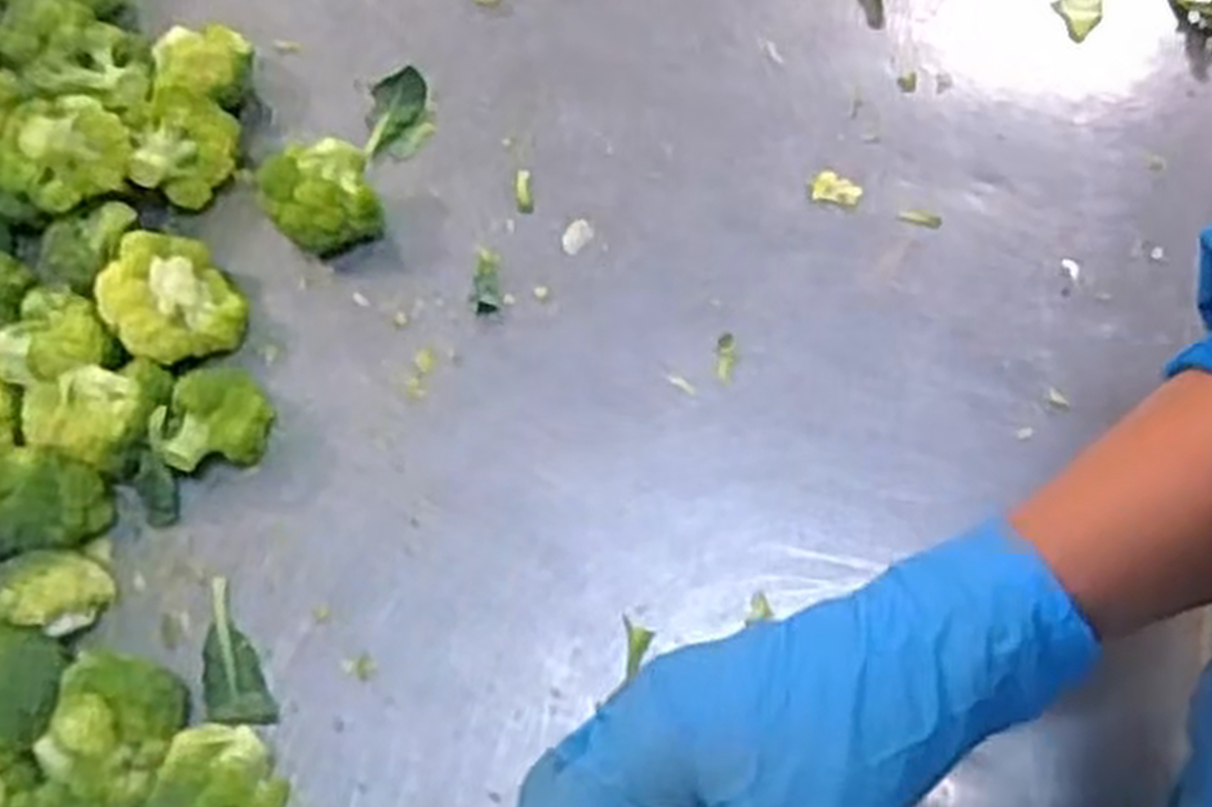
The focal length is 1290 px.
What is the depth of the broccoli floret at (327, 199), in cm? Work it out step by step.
Endpoints: (258, 198), (381, 198)
Real size ≈ 5.3 cm
Size in the image = 381 − 258 = 123 px
Depth = focal length × real size ÷ size in the image = 1290 × 5.3 ÷ 123 = 55.6 cm
